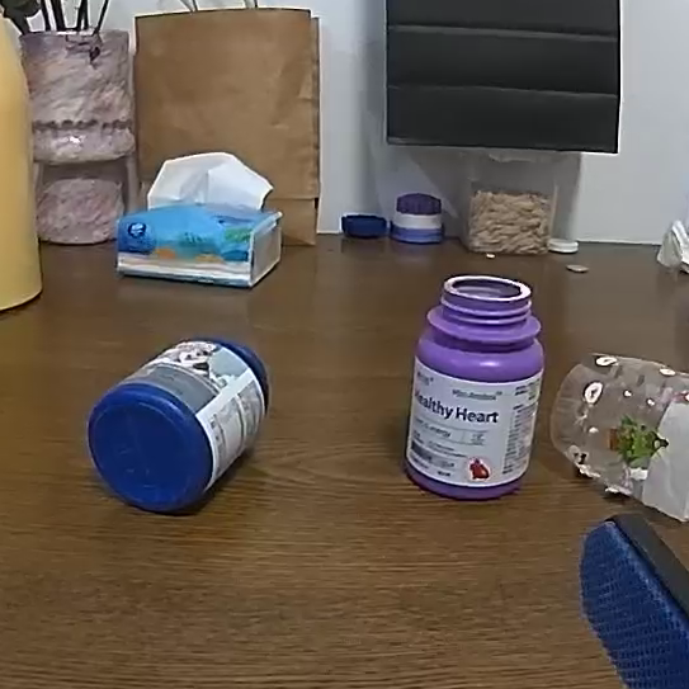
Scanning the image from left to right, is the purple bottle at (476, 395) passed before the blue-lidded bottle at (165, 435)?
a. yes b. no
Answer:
b.
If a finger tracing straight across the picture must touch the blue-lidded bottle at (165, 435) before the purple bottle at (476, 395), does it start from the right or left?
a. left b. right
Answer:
a.
